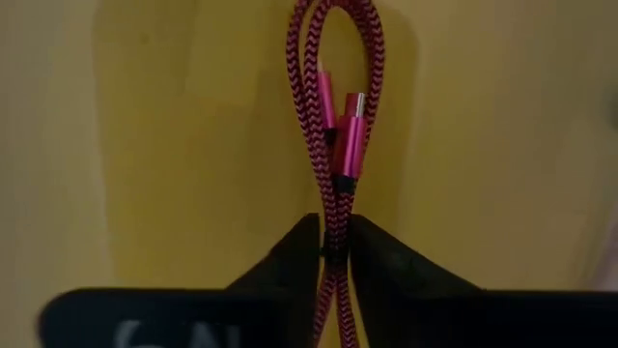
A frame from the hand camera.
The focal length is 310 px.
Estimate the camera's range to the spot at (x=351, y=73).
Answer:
10.4cm
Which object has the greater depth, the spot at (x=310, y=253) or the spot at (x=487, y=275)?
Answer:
the spot at (x=487, y=275)
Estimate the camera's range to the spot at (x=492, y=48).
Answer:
10.8cm
